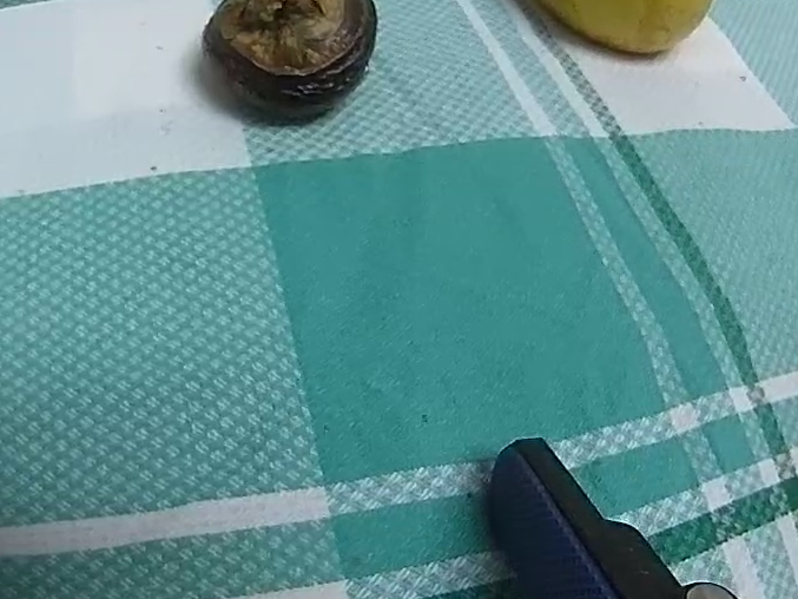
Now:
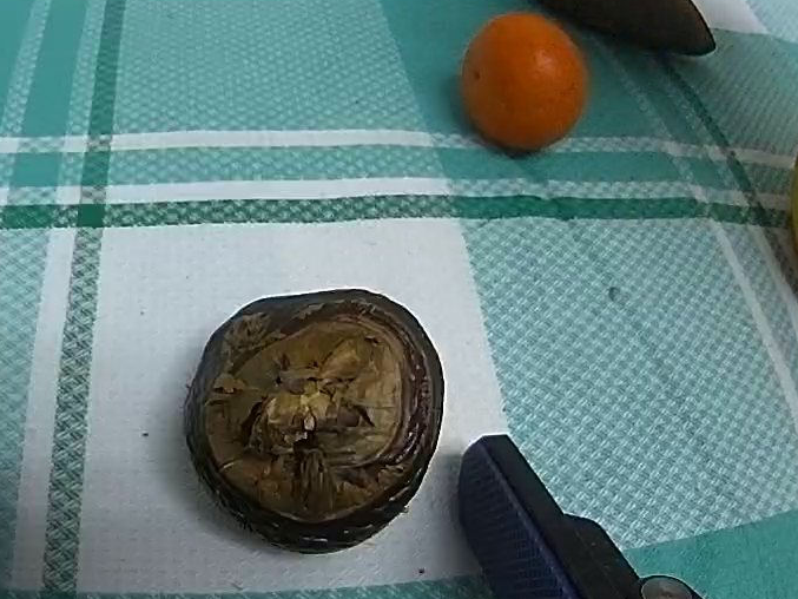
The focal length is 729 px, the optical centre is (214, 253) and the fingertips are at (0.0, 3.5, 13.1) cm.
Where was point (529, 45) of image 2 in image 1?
out of view
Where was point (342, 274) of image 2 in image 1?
[115, 17]
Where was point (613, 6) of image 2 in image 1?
out of view
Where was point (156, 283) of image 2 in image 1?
out of view
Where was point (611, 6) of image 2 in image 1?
out of view
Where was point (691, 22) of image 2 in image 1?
out of view
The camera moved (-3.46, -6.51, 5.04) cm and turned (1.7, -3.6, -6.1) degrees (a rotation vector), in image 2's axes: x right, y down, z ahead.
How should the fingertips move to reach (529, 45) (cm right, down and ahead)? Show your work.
Same point in image 1: out of view, so can't triangulate
Depth by eye ≈ 15.0 cm
Right of the camera ≈ 7.2 cm
Down from the camera ≈ -4.7 cm
From the fingertips = (right, down, depth) - fingertips = (7.2, -4.7, 15.0) - (0.0, 3.5, 13.1) = (7.2, -8.2, 1.9) cm
Is that point where the fingertips would close? no
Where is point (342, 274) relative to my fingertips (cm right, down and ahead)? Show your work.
Same point in image 1: (115, 17)
Lens distortion: small
Without the rotation = (115, 17) rotated by (-1.7, 3.6, 6.1) degrees = (186, 35)
Parallax in y = 35 - 274 = -239 px
Pixels from centre = 35 - 253 = -218 px
Depth = (focal length × move down - pixels from centre × move ahead) / parallax = (729 × (-6.51) - (-218) × 5.04) / (-239) = (-4745.79 - (-1098.72)) / (-239) = -3647.07 / (-239) = 15.3 cm
Right of the camera = (x - centre x) × depth / focal length = (342 - 214) × 15.3 / 729 = 2.7 cm
Down from the camera = (y - centre y) × depth / focal length = (274 - 253) × 15.3 / 729 = 0.4 cm
From the fingertips = (right, down, depth) - fingertips = (2.7, 0.4, 15.3) - (0.0, 3.5, 13.1) = (2.7, -3.1, 2.2) cm
Is that point where the fingertips would close? no
